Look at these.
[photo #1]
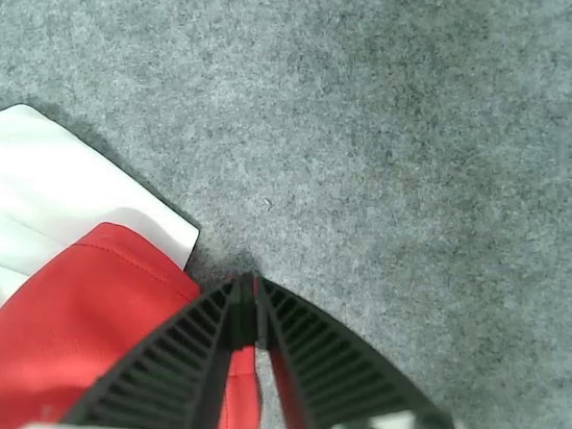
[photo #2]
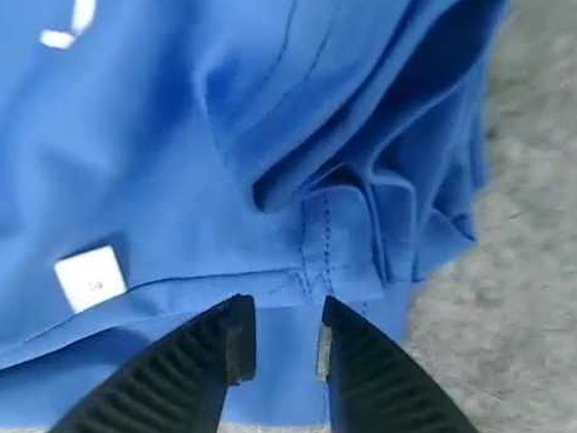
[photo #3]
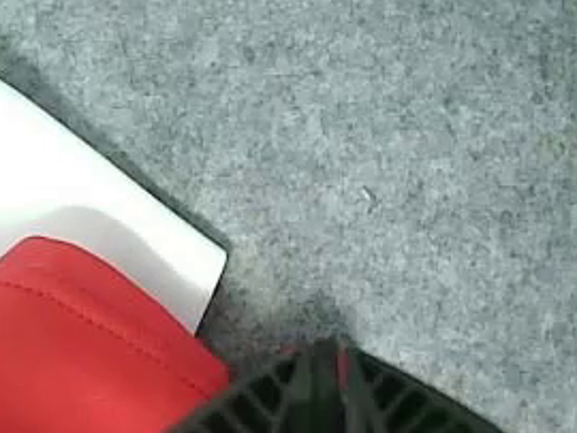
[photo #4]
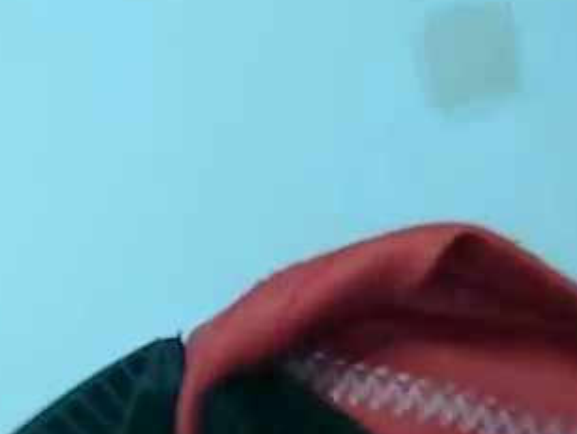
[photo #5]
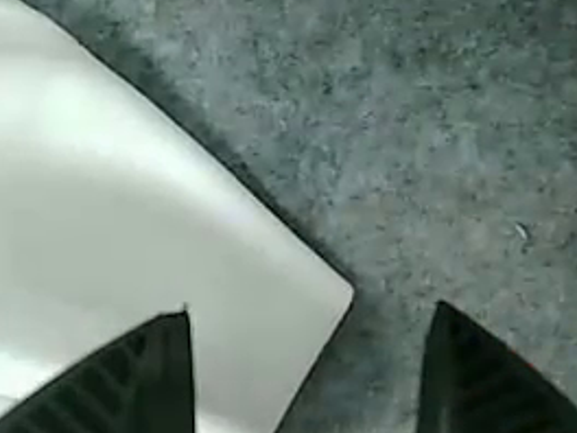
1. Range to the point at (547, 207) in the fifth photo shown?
Measured from the camera, the point at (547, 207) in the fifth photo shown is 21.9 centimetres away.
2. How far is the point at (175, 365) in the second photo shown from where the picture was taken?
Seen from the camera, the point at (175, 365) in the second photo shown lies at a depth of 10.5 centimetres.
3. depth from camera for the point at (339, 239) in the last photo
The distance between the lens and the point at (339, 239) in the last photo is 22.3 centimetres.
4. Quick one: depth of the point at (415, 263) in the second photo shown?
The point at (415, 263) in the second photo shown sits 14.9 centimetres from the camera.
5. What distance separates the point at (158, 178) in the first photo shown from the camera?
Looking through the camera, the point at (158, 178) in the first photo shown is about 24.8 centimetres away.
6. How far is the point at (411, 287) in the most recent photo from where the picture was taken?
The camera sees the point at (411, 287) in the most recent photo at a depth of 22.4 centimetres.
